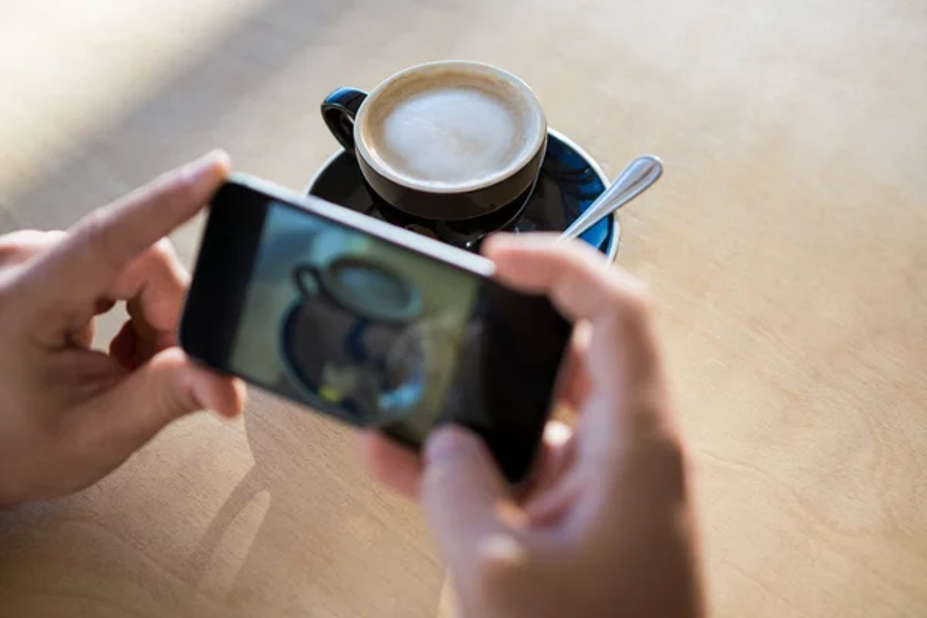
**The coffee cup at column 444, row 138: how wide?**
101mm

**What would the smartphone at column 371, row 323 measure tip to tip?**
Around 137mm long.

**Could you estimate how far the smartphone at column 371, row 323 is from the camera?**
I'd say 440mm.

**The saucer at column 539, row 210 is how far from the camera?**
It's 571mm away.

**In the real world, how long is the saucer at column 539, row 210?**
Around 145mm, longest side.

